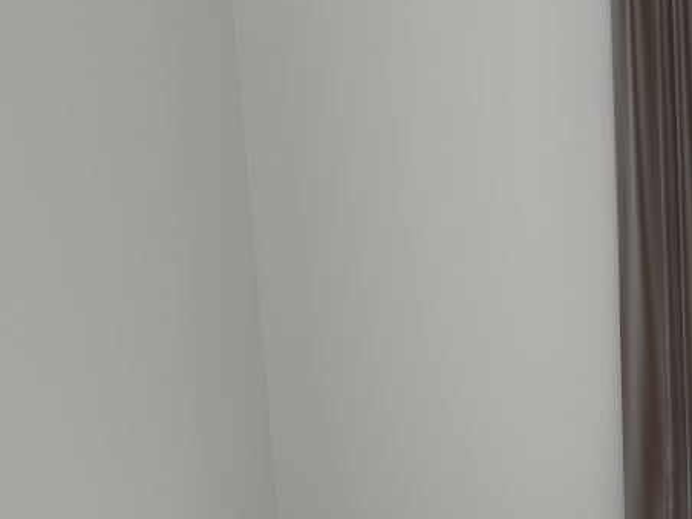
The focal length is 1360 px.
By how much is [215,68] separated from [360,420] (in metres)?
1.02

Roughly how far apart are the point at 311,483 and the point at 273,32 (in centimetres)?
122

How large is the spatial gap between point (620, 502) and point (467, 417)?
0.48 metres

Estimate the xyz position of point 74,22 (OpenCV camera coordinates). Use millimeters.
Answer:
(-436, -384, 2301)

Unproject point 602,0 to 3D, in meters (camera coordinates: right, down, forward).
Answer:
(0.69, -0.70, 3.63)

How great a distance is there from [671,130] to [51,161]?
6.25 ft

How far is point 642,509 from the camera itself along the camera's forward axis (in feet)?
11.6

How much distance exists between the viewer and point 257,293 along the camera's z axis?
3737 mm

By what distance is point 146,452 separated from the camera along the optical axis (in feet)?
8.16

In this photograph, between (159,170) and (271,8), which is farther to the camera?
(271,8)

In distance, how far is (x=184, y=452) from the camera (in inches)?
109

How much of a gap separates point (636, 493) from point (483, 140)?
3.41ft

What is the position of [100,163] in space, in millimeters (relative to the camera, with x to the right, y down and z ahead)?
(-410, -161, 2371)

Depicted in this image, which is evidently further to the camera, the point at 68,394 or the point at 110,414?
the point at 110,414

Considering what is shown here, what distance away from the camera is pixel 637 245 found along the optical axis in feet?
11.5

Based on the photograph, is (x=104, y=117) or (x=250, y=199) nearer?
(x=104, y=117)

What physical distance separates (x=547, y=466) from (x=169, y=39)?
5.07 ft

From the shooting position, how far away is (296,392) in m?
3.74

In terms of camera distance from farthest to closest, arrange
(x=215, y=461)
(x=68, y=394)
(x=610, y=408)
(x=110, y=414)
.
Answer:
(x=610, y=408), (x=215, y=461), (x=110, y=414), (x=68, y=394)

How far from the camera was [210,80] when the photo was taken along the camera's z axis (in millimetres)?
3354

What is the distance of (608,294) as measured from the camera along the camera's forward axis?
3.64m

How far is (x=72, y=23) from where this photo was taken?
7.52 ft

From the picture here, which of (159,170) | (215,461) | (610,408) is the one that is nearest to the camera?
(159,170)
